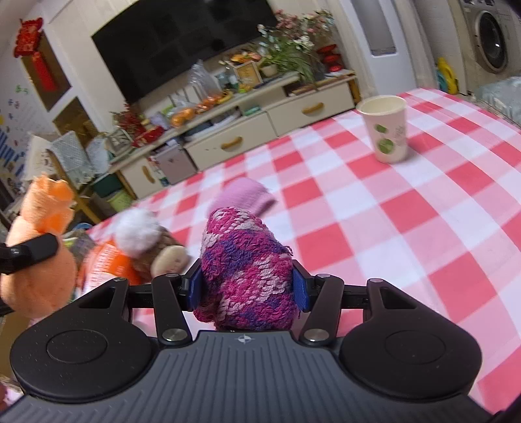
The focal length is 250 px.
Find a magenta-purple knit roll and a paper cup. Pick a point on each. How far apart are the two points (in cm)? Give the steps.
Magenta-purple knit roll: at (246, 266), depth ≈ 11.4 cm
Paper cup: at (380, 131), depth ≈ 26.9 cm
Offset across the image ≈ 21.2 cm
Depth offset = 26.9 - 11.4 = 15.5 cm
Straight-line distance = √(offset across the image² + depth offset²) = √(21.2² + 15.5²) = 26.3 cm
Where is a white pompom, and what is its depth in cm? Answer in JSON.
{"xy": [138, 241], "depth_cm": 26.4}
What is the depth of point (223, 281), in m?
0.114
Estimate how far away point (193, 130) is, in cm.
135.8
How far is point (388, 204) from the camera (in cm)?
24.6
